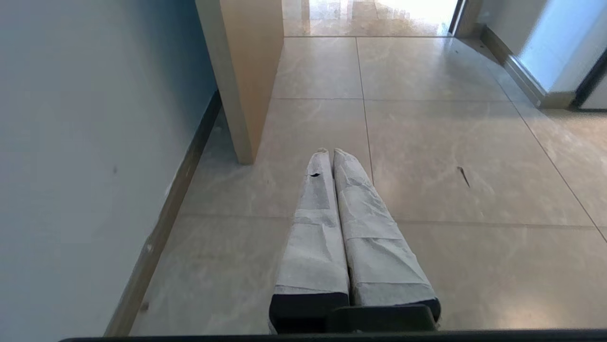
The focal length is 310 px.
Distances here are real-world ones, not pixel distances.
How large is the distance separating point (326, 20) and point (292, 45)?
39.6 cm

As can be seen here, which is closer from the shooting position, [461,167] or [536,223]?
[536,223]

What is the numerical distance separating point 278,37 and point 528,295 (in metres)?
1.403

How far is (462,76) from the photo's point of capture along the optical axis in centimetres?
142.0

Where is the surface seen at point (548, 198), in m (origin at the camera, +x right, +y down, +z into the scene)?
(0.744, 0.070, 0.932)

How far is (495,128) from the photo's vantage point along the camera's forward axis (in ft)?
3.822

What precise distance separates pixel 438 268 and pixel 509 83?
102.9cm

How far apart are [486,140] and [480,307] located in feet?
2.102

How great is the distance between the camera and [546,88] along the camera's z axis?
1200mm

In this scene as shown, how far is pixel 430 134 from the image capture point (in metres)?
1.151

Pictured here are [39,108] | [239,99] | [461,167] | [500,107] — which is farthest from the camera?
[500,107]

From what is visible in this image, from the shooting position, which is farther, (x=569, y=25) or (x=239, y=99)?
(x=569, y=25)

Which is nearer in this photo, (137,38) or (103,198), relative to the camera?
(103,198)

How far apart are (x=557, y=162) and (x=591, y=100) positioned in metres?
0.357

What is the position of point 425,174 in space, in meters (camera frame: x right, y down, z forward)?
(0.401, -0.005, 1.017)

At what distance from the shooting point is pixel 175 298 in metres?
0.759

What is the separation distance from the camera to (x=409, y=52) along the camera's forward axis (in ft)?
5.227

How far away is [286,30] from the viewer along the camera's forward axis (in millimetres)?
1822

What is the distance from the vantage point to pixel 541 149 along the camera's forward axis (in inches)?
42.42

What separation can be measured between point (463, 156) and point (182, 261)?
3.136 feet

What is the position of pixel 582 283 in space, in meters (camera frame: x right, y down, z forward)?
(0.686, 0.264, 0.757)

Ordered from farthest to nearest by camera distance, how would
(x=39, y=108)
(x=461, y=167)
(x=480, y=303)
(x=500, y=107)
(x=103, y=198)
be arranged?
(x=500, y=107), (x=461, y=167), (x=480, y=303), (x=103, y=198), (x=39, y=108)

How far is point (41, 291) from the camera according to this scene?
1.612 ft
